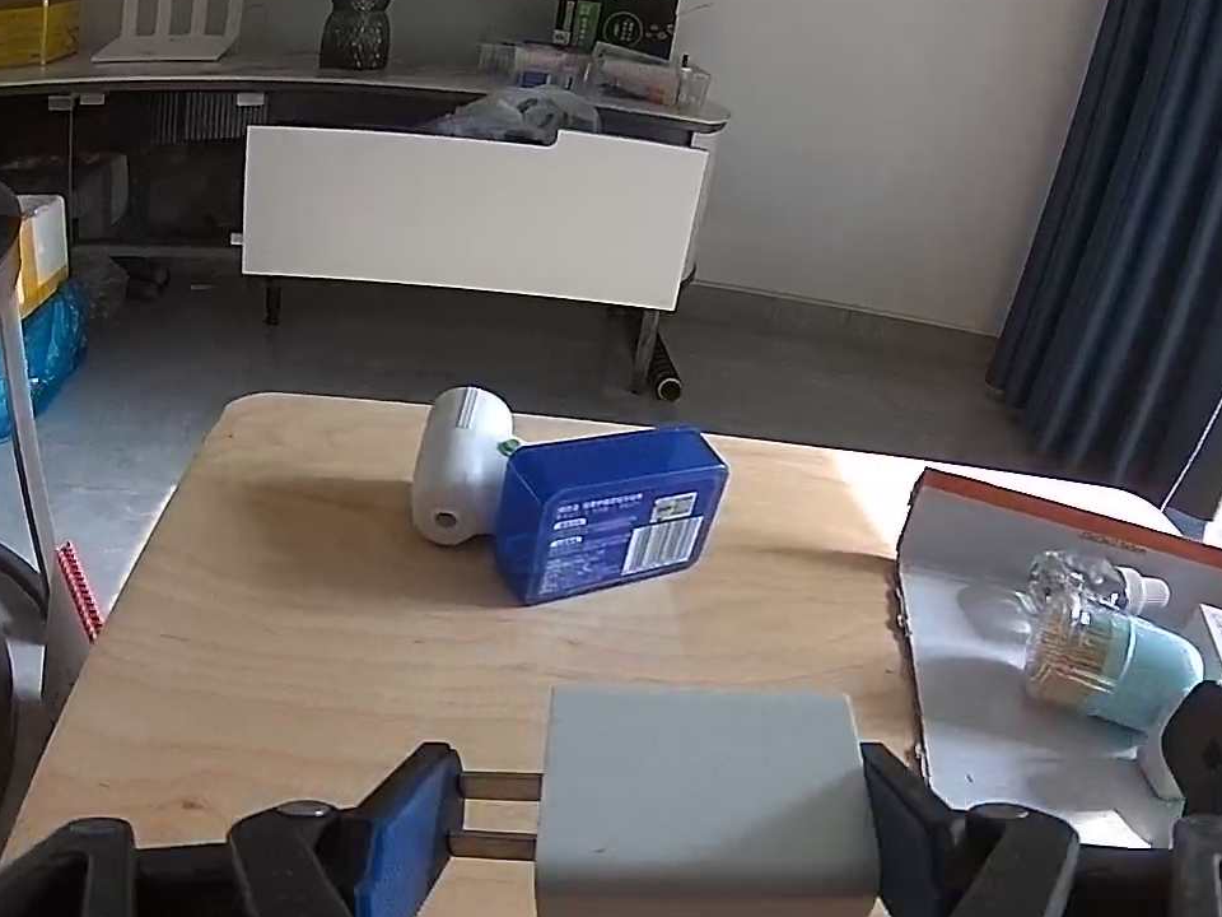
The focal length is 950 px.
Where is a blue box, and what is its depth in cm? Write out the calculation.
Location: (592, 512)
Edge pixels: (496, 528), (719, 498)
Apparent span = √((719 − 496)² + (528 − 498)²) = 225 px
Actual span ≈ 9.5 cm
Distance from the camera = focal length × actual span ÷ apparent span = 950 × 9.5 ÷ 225 = 40.1 cm
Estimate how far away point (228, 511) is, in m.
0.398
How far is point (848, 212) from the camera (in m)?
1.702
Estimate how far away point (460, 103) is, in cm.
118.9
